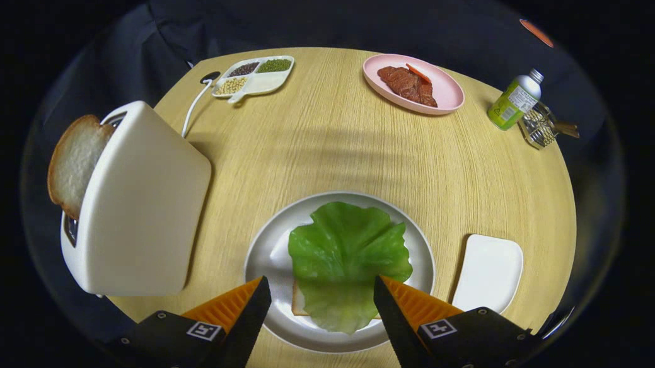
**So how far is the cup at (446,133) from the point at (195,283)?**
I can't find the cup in this picture.

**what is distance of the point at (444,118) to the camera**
Roughly 323mm.

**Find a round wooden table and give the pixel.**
(330,140)

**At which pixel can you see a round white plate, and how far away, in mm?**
(266,253), 215mm

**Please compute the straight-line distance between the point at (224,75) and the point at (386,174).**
Somewhere around 429mm.

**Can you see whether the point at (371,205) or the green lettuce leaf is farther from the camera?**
The farther one is the point at (371,205).

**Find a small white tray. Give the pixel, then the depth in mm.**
(490,271), 200mm

